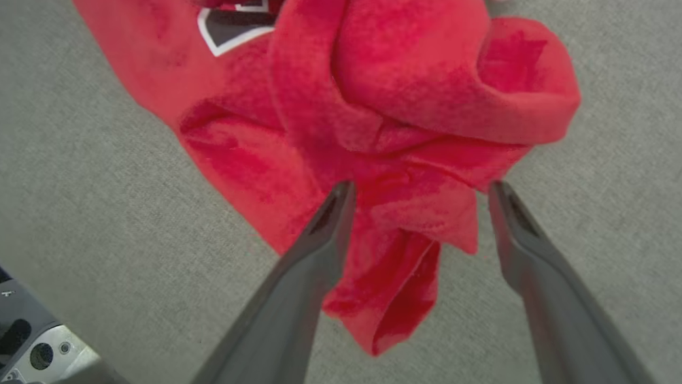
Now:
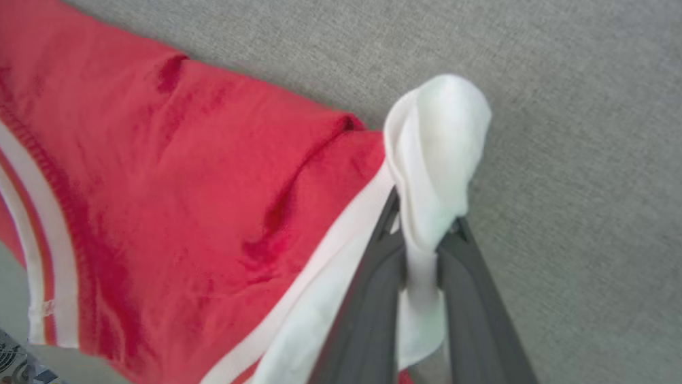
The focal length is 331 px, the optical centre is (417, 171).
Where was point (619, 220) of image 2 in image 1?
[668, 87]
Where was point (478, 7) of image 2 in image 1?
out of view
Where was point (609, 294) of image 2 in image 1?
[665, 145]
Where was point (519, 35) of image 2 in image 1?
out of view
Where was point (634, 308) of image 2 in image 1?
out of view
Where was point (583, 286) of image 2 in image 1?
[646, 136]
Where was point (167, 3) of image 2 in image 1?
out of view
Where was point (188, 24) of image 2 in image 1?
out of view
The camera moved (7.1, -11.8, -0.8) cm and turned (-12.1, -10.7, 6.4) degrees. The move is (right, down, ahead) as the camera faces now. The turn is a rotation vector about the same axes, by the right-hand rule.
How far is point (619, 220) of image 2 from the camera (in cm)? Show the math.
Match in image 1: (668, 87)
Lens distortion: small
With the camera's turn undone = (668, 87) rotated by (12.1, 10.7, -6.4) degrees = (799, -61)
Parallax in y = -61 − 220 = -281 px
Pixels from centre = -61 − 171 = -232 px
Depth = (focal length × move down − pixels from centre × move ahead) / parallax = (331 × (-11.8) − (-232) × (-0.8)) / (-281) = (-3905.8 − 185.6) / (-281) = -4091.4 / (-281) = 14.6 cm
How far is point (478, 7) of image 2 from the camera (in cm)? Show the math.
Match in image 1: out of view, so can't triangulate
Depth ≈ 14.1 cm
